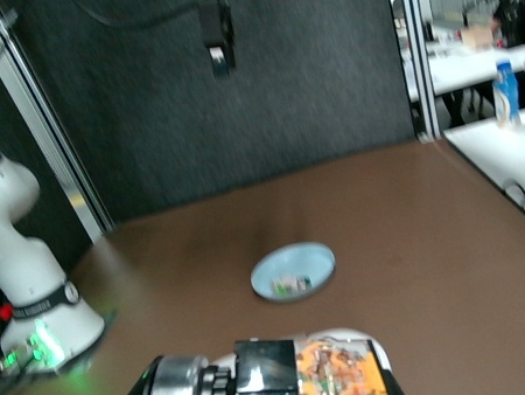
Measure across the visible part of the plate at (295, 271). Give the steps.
Physical span ~ 18.2 cm
Edges: (255, 291), (332, 252)
Apparent span = sqrt((332 - 255)**2 + (291 - 252)**2) = 86 px
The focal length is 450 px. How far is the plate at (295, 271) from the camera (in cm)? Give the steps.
Depth = focal length * physical span / apparent span = 450 * 18.2 / 86 = 95.2 cm
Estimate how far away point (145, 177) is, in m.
1.582
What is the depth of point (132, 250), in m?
1.361
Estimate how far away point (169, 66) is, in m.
1.439
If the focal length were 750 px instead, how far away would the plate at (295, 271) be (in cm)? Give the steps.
Depth = focal length * physical span / apparent span = 750 * 18.2 / 86 = 158.7 cm
